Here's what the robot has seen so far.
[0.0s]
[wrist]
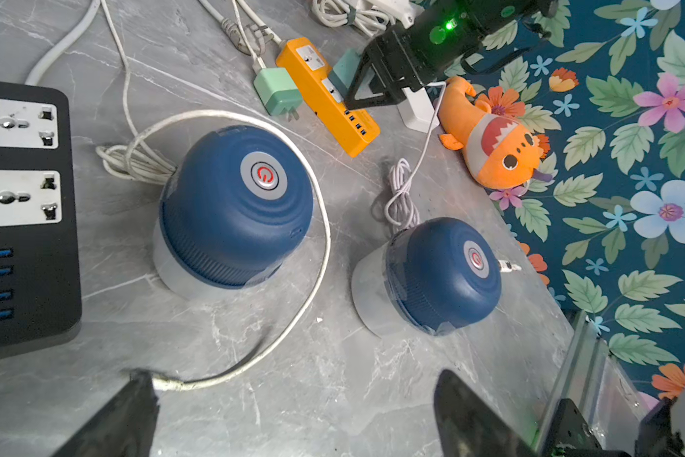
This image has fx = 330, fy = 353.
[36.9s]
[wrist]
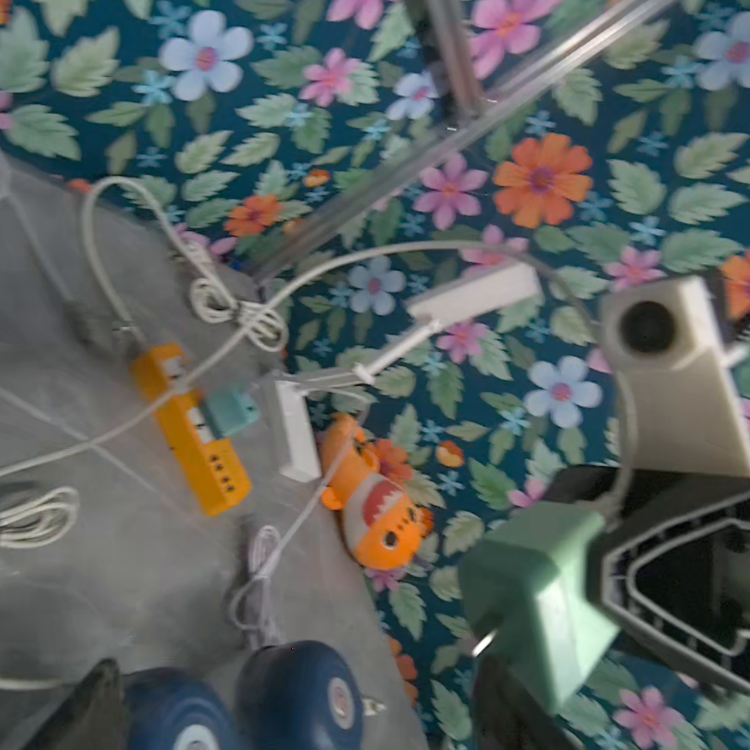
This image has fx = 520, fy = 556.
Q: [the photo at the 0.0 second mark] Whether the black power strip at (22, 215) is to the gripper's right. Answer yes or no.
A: No.
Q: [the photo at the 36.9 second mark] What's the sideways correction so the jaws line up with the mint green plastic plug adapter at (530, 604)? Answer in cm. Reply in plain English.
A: The off-center distance of the mint green plastic plug adapter at (530, 604) from the gripper centerline is 5.9 cm right.
